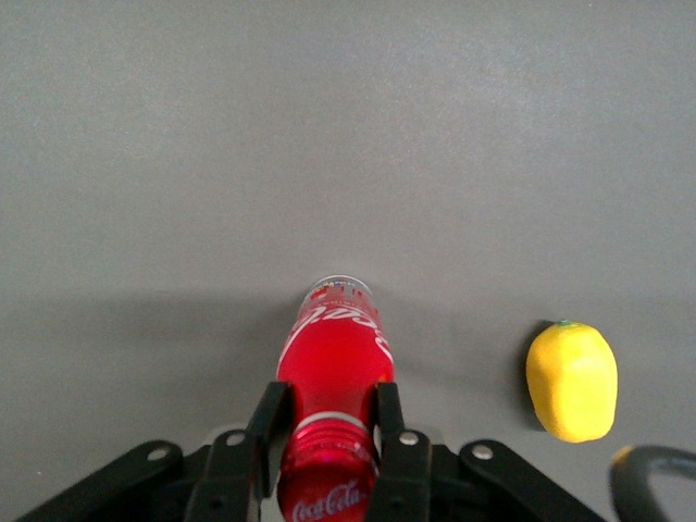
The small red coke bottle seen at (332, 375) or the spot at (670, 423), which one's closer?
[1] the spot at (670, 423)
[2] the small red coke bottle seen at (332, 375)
2
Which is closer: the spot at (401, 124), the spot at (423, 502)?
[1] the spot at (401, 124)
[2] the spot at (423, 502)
2
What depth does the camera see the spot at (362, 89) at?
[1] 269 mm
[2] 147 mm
1
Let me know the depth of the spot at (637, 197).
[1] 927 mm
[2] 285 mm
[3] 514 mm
2
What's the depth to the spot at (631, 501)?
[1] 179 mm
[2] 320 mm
2
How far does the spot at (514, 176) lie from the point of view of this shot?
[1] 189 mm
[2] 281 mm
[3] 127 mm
2
